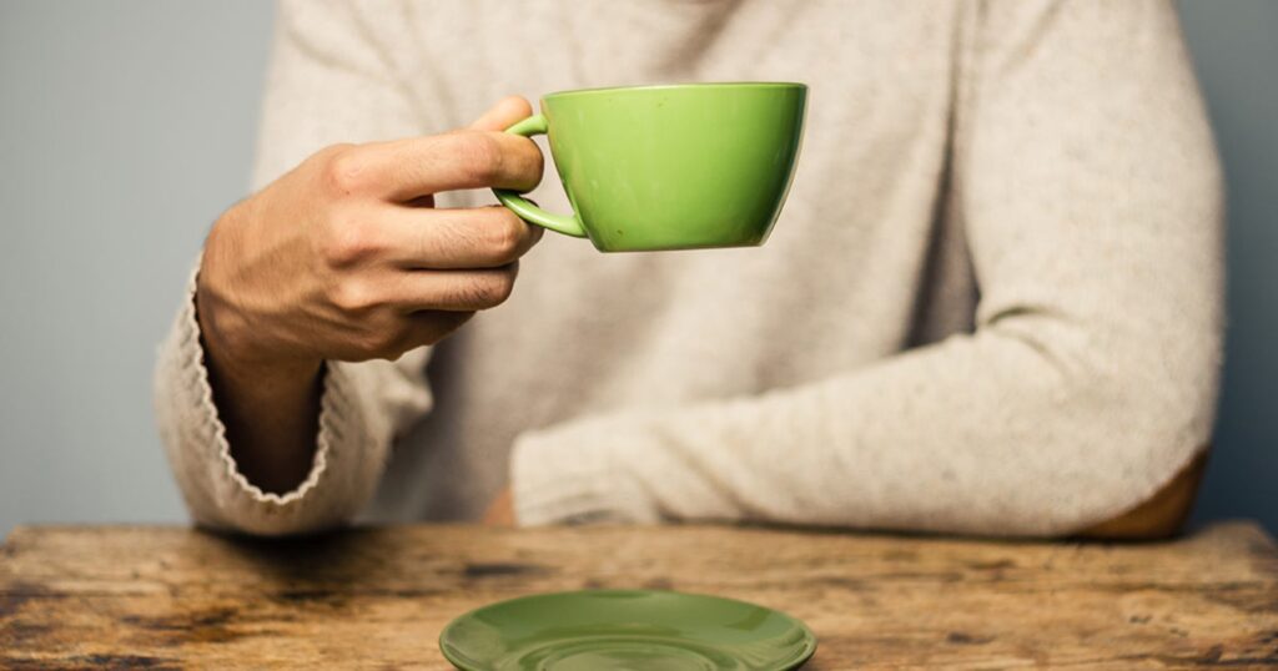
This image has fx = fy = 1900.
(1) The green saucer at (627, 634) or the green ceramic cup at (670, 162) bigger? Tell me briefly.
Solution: The green saucer, at its longest.
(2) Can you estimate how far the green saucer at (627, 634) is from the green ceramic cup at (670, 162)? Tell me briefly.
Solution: Around 19.9 centimetres.
